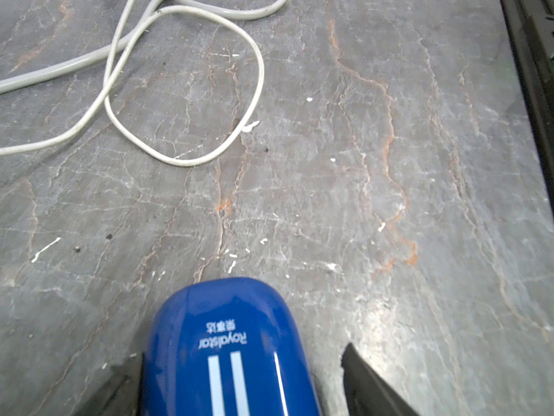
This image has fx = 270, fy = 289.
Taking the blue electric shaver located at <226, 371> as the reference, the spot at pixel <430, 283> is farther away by 7 cm.
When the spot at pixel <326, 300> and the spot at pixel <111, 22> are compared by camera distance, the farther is the spot at pixel <111, 22>.
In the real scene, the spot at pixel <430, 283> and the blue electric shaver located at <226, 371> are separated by 11 cm, point to point.
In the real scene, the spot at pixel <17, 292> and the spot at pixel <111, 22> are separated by 24 cm, point to point.
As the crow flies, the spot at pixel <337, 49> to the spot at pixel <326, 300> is 21 cm.
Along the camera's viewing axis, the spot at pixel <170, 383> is 7 cm out.
